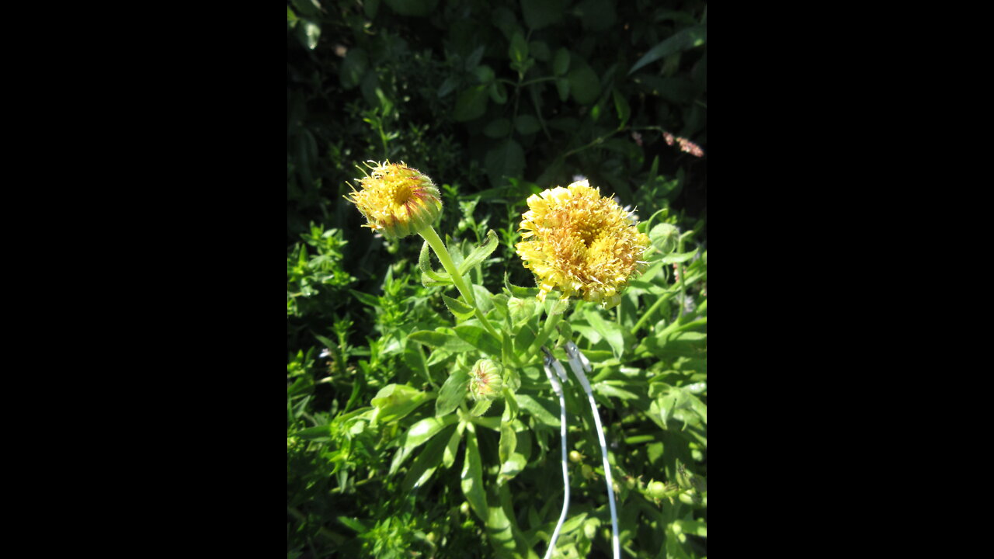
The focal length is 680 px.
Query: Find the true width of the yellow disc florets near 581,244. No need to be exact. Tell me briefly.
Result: Something like 2 inches.
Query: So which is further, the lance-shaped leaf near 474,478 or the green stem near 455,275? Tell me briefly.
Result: That would be the lance-shaped leaf.
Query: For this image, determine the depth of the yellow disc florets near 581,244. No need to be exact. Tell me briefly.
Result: Maybe 11 inches.
